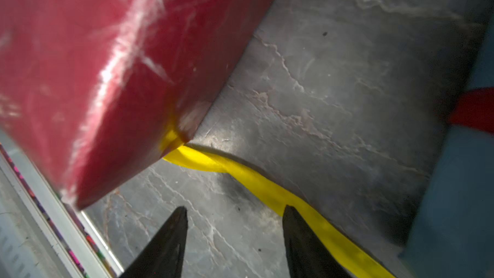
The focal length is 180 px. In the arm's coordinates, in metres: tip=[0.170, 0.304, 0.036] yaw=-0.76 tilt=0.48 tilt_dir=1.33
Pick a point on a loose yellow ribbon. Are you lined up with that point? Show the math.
Loose yellow ribbon: pixel (267, 193)
Spot straight below the gripper: (244, 194)
Error right in the picture ~ 0.016 m
Error up in the picture ~ 0.004 m
Picture right, in the arm's axes = (cos(yaw), sin(yaw)) = (cos(-0.76), sin(-0.76)) = (0.725, -0.689)
Picture up, in the arm's axes = (-sin(yaw), cos(yaw)) = (0.689, 0.725)
Move = error right * picture right + error up * picture up = 0.016 * (0.725, -0.689) + 0.004 * (0.689, 0.725) = (0.014, -0.008) m
Target = tip + move = (0.170, 0.304) + (0.014, -0.008) = (0.184, 0.296) m
Length of the move = sqrt(0.014**2 + (-0.008)**2) = 0.016 m
Lined up (within 0.02 m)? 0.016 < 0.02, so yes
